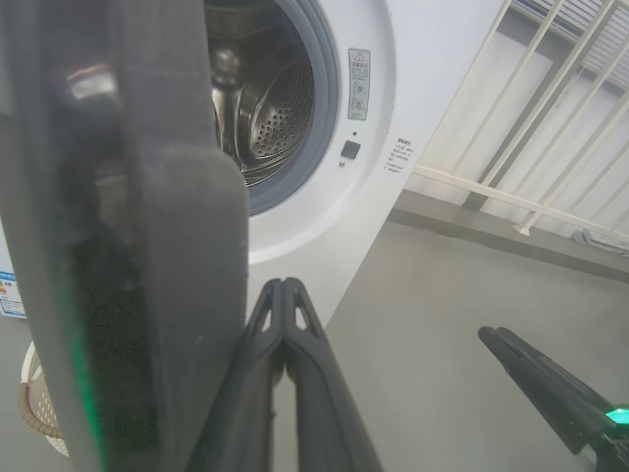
How far from the camera would you say the spot at (426, 242) is?
4.3 ft
Which one's nearer, the spot at (480, 219) or the spot at (333, 108)?
The spot at (333, 108)
Distance of the spot at (253, 45) relative to the spot at (425, 78)?
1.2 ft
the depth at the spot at (616, 339)?
4.1 ft
At what distance from the camera does the spot at (626, 314) appear?
4.8 ft
4 ft — is the spot at (253, 45) closer than that to the camera?
Yes
What distance separates the spot at (426, 242) from the spot at (333, 108)?
3.4 ft
